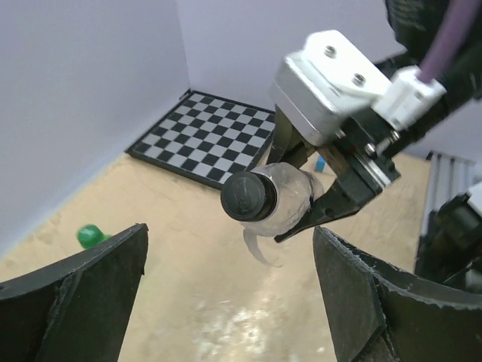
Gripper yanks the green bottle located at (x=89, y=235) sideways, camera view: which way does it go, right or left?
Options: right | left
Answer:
right
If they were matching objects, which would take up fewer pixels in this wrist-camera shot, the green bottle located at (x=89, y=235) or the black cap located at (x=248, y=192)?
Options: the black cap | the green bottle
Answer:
the green bottle
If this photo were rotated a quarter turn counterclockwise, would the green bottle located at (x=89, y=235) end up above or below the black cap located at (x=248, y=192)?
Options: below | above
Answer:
below
